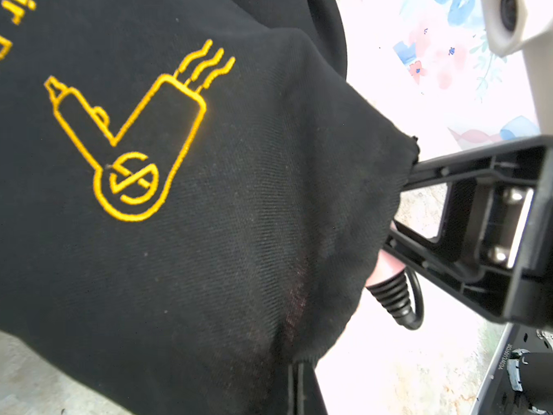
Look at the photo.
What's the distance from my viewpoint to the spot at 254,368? 88 millimeters
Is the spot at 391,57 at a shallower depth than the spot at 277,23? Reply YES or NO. NO
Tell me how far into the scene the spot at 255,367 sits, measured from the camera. 88 millimeters
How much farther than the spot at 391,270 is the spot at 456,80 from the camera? 420 millimeters
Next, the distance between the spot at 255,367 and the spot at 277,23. 247 millimeters
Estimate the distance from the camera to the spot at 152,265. 101 millimeters
